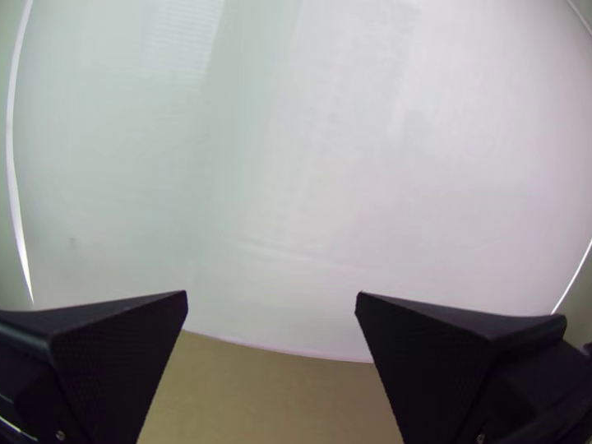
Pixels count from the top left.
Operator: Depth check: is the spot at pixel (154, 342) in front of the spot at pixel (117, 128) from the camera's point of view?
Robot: yes
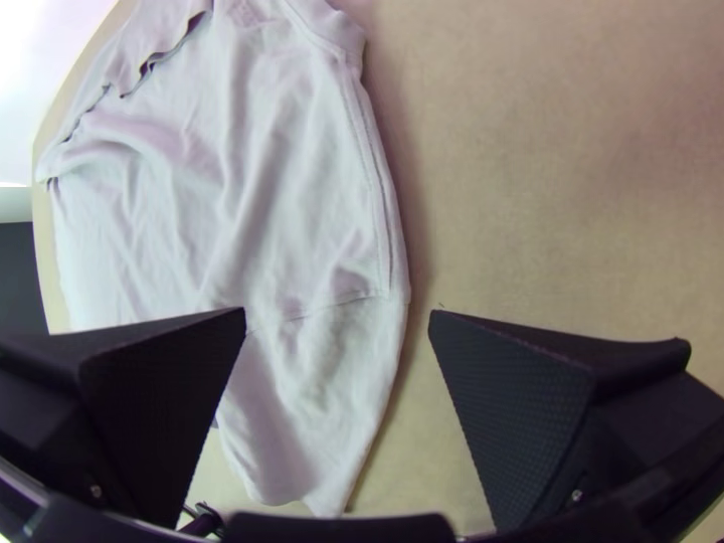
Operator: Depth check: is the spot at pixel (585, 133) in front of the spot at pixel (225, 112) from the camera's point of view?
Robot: yes
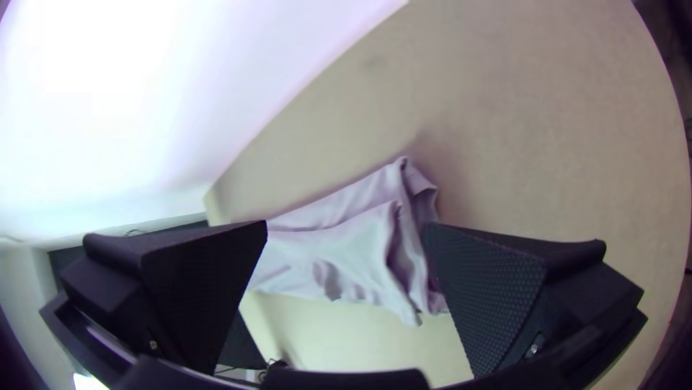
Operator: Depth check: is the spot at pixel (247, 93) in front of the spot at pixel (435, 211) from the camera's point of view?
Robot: no
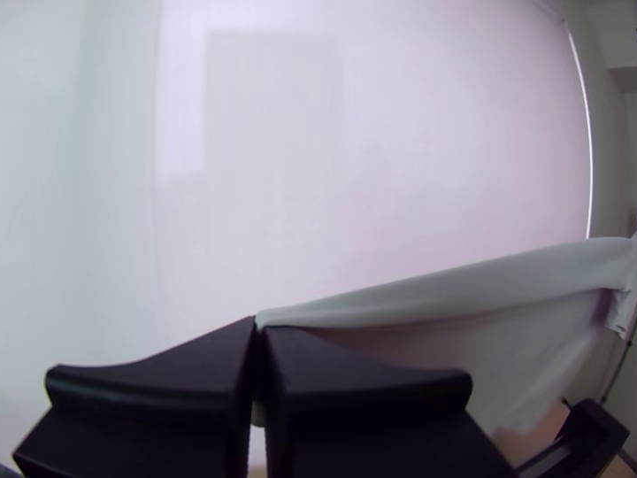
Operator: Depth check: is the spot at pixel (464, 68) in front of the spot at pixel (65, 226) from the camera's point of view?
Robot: no
